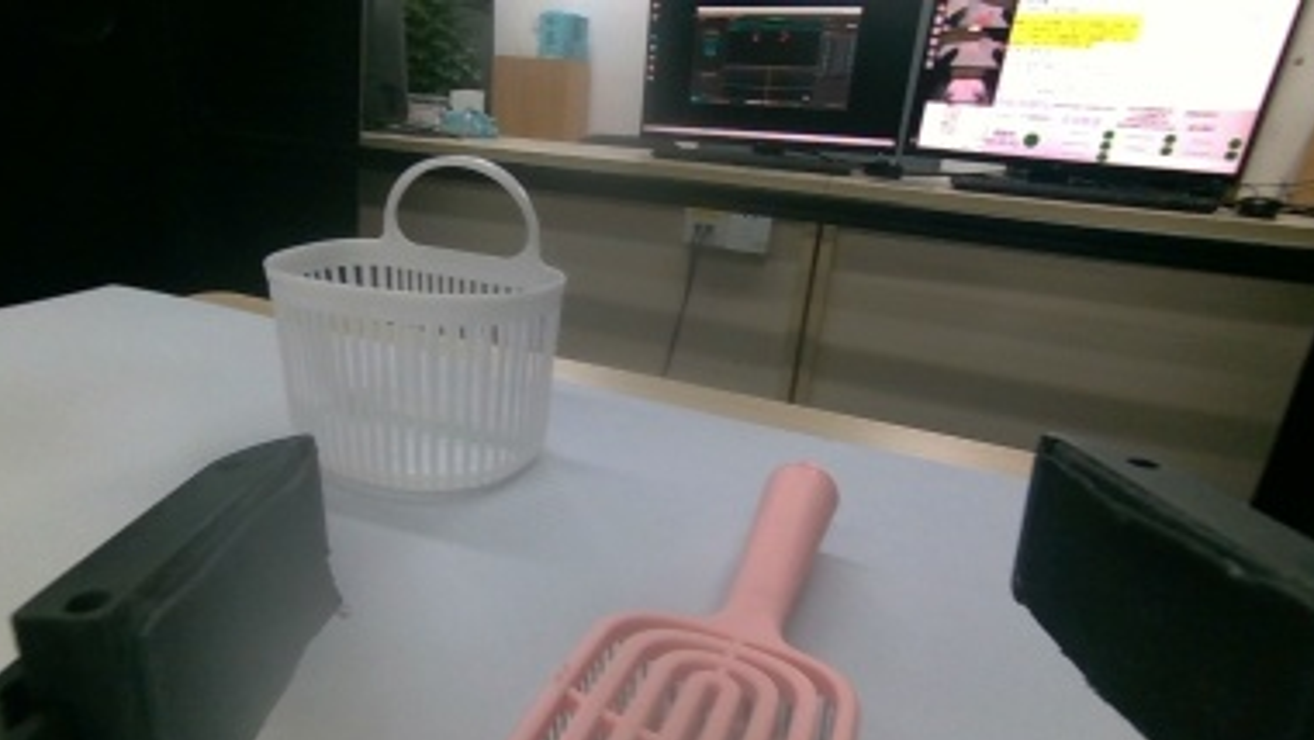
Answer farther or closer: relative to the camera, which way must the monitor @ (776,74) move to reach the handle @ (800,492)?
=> closer
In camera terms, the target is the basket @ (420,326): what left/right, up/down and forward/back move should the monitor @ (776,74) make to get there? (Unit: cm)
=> left 46.3, down 73.0, back 138.5
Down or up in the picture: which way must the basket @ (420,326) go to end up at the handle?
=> down
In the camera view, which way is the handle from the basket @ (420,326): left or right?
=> right
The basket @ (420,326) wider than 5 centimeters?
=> Yep.
